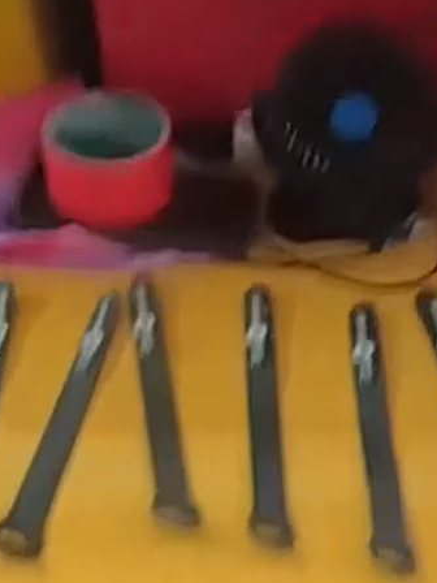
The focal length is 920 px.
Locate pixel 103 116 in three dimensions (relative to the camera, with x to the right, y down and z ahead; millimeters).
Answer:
(-76, -115, 643)

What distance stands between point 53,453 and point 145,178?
8.38 inches

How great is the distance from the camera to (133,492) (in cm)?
51.6

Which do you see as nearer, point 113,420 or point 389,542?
point 389,542

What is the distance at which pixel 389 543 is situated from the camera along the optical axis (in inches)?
18.89

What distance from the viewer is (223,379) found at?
57.0cm

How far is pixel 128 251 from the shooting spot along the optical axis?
2.149ft

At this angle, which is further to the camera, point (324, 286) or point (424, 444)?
point (324, 286)

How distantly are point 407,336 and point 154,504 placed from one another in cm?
19.7

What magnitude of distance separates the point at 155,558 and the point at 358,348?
7.44 inches

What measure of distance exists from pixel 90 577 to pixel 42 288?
0.719 ft

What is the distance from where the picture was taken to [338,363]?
22.63 inches

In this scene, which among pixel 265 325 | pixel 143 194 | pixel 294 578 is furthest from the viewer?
pixel 143 194

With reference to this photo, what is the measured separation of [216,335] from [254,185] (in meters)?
0.145

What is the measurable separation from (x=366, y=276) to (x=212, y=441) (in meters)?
0.169

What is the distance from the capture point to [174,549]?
1.614 feet

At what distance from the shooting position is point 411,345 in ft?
1.904

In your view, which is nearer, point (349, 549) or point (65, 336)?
point (349, 549)

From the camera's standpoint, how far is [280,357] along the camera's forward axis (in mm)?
580

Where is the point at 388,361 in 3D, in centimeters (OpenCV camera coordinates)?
(10.7, 4.4, 57.4)

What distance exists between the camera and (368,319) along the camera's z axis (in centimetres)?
59.9

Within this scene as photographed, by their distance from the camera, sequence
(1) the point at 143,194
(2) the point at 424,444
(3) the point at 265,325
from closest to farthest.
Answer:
(2) the point at 424,444 < (3) the point at 265,325 < (1) the point at 143,194

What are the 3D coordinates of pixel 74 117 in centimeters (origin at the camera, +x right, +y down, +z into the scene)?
(-9.5, -11.4, 64.3)
